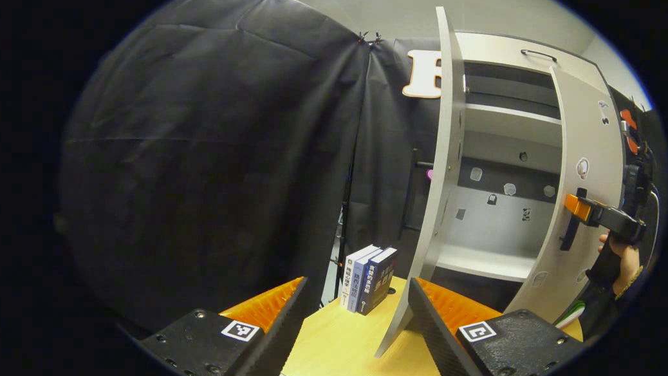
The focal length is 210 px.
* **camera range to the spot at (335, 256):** 97.6cm
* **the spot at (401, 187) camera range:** 81.6cm
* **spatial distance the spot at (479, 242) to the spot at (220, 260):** 83.7cm
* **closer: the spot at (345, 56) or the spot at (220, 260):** the spot at (220, 260)
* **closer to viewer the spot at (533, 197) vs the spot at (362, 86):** the spot at (533, 197)
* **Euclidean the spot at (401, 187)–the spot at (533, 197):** 53.2cm
